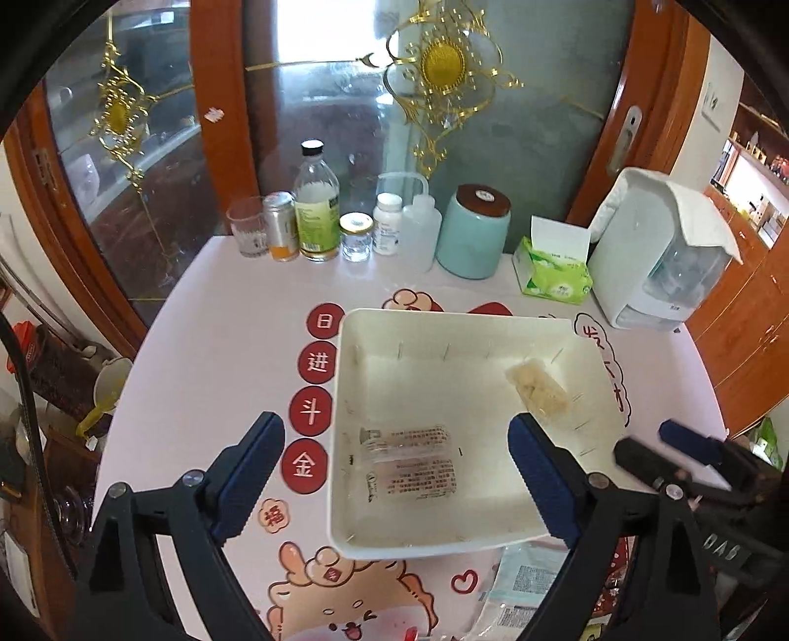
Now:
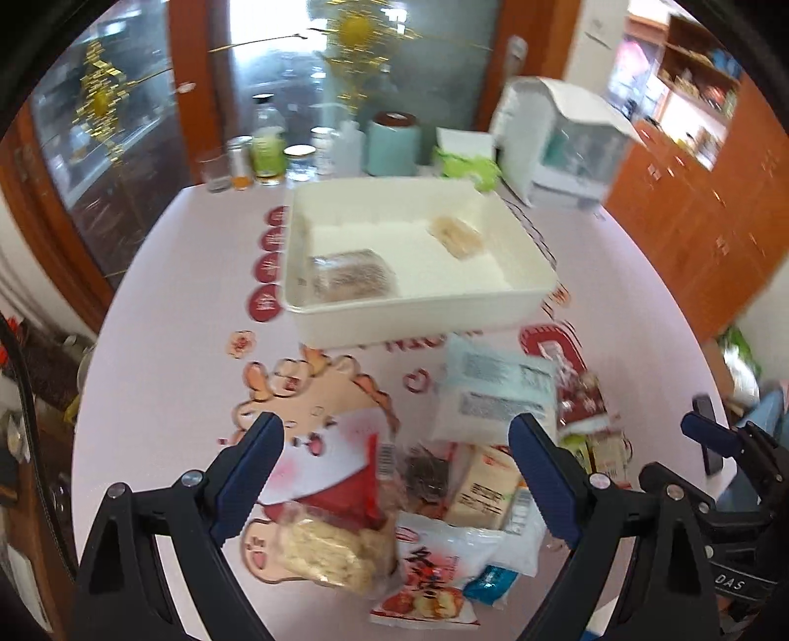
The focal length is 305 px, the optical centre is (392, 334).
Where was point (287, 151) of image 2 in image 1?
[341, 222]
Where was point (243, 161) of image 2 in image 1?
[283, 228]
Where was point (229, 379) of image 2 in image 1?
[261, 553]
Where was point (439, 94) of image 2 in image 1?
[535, 166]
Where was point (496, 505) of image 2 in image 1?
out of view
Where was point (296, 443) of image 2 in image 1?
[333, 627]
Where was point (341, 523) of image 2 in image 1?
out of view
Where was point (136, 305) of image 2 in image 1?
[148, 412]
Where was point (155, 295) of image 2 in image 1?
[169, 407]
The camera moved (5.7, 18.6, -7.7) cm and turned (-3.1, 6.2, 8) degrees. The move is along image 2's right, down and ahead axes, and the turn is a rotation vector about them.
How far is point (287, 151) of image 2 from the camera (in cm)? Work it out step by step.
Match in image 1: (341, 222)
Lens distortion: too large to triangulate
Depth ≈ 51.6 cm
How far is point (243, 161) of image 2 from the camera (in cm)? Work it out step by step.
Match in image 1: (283, 228)
Lens distortion: too large to triangulate
Depth ≈ 48.7 cm
